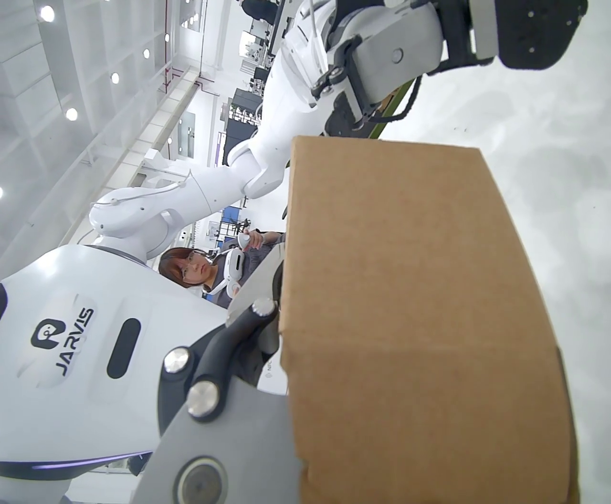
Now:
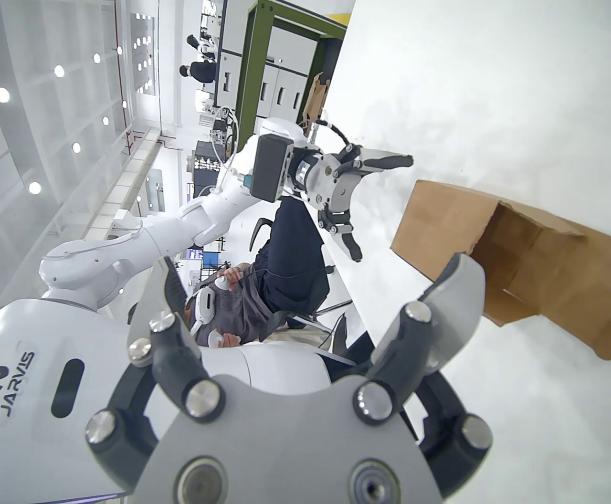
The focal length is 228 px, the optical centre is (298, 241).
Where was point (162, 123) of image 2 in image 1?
[202, 63]
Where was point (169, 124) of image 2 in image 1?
[209, 65]
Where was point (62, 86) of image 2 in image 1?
[108, 10]
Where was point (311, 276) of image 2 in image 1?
hidden
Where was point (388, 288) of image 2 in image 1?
hidden
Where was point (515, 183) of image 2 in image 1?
out of view
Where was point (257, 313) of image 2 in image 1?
hidden
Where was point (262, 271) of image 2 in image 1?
hidden
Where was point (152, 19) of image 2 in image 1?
out of view
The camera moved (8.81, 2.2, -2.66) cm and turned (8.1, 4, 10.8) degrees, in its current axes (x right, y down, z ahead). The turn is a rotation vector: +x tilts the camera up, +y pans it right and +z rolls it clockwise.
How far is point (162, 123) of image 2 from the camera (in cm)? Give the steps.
Same point in image 1: (202, 63)
Lens distortion: too large to triangulate
Depth: about 619.2 cm
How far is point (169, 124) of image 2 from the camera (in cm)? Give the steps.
Same point in image 1: (209, 65)
Lens distortion: too large to triangulate
Depth: about 624.4 cm
